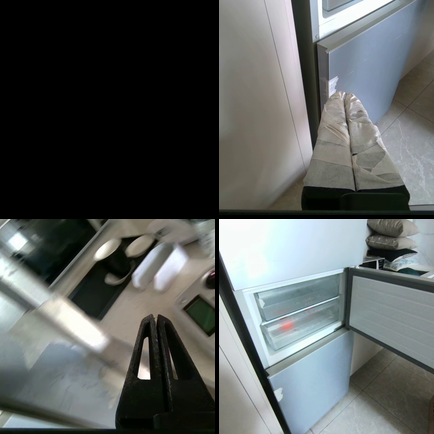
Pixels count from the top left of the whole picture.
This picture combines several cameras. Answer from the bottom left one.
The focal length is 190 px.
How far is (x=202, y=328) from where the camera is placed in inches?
12.38

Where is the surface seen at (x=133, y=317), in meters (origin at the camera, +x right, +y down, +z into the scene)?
(0.071, -0.024, 0.508)

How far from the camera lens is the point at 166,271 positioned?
1.583 ft

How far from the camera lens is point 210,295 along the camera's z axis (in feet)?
1.089

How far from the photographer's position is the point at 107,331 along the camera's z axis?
1.776 feet

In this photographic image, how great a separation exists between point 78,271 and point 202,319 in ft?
2.120

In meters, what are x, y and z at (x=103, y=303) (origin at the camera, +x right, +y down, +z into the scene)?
(-0.012, -0.076, 0.635)

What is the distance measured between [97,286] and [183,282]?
0.336 meters

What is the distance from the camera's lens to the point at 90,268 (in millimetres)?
839

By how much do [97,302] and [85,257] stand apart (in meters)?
0.330

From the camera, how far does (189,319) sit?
13.47 inches

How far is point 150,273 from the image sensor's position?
54.8cm

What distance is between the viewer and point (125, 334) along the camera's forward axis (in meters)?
0.487

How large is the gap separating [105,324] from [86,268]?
1.247 feet

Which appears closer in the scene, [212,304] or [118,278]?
[212,304]

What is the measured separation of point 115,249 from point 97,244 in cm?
36.1

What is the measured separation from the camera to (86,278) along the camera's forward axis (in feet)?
2.642

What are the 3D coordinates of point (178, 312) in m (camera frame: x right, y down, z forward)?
(0.142, -0.028, 0.371)

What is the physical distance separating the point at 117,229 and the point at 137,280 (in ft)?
1.737

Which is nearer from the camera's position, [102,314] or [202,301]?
[202,301]
